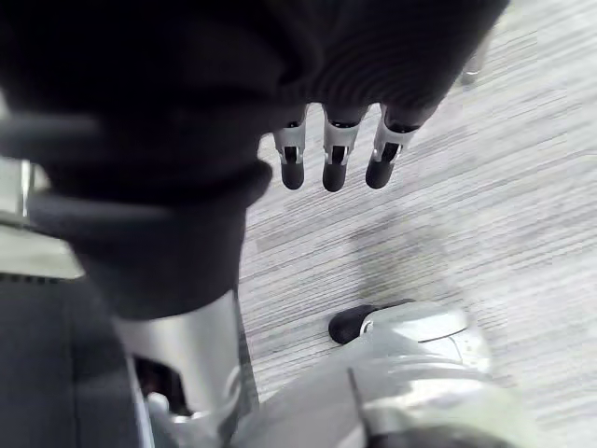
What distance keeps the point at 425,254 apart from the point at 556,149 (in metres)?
0.30

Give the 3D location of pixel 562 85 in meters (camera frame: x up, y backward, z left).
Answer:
(0.280, -0.522, -0.511)

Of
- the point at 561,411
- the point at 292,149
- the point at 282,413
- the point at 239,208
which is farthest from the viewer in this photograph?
the point at 561,411

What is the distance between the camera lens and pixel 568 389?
454mm

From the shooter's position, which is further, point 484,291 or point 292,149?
point 484,291

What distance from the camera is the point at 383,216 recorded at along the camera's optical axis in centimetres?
58.2

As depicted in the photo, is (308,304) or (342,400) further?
(308,304)

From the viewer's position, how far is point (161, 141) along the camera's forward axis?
0.06 meters

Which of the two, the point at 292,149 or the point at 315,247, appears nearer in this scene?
the point at 292,149

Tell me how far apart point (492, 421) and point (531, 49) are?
0.72 m

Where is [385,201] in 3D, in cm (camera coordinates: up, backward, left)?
(6.9, -58.5, -19.6)

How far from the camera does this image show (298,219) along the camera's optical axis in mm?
633

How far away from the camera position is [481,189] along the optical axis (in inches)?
21.15

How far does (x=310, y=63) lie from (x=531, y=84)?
0.71 meters

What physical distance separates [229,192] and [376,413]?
0.12m

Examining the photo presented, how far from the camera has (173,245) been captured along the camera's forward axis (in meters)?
0.06

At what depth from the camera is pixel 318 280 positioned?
60.0 cm

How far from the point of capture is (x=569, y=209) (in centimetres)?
49.3

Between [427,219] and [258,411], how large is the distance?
0.53 metres

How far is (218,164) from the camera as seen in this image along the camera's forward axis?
0.06 m

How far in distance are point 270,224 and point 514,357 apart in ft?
1.69

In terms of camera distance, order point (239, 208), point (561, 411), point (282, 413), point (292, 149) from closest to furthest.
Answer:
point (239, 208), point (282, 413), point (292, 149), point (561, 411)

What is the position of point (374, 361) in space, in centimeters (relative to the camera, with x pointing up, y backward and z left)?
(-7.8, -17.3, -5.1)
